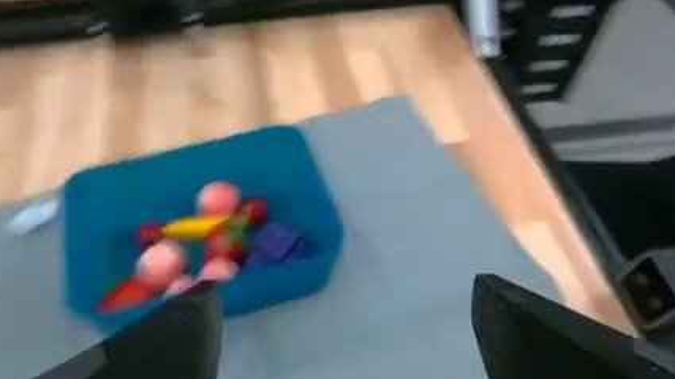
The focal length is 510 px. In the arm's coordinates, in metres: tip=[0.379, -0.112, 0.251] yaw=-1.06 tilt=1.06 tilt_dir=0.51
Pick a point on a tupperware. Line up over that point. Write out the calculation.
Tupperware: pixel (201, 239)
Where the gripper would land: below the picture
Gap right in the picture ≈ -0.086 m
Gap up in the picture ≈ 0.194 m
Picture right, in the arm's axes = (cos(yaw), sin(yaw)) = (cos(-1.06), sin(-1.06)) = (0.489, -0.872)
Picture up, in the arm's axes = (-sin(yaw), cos(yaw)) = (0.872, 0.489)
Move = gap right × picture right + gap up × picture up = -0.086 × (0.489, -0.872) + 0.194 × (0.872, 0.489) = (0.127, 0.170) m
Goal = tip + move = (0.379, -0.112) + (0.127, 0.170) = (0.506, 0.058) m
Distance to move = √(0.127² + 0.170²) = 0.212 m
Lined up before the move (within 0.02 m)? 0.212 ≥ 0.02, so no
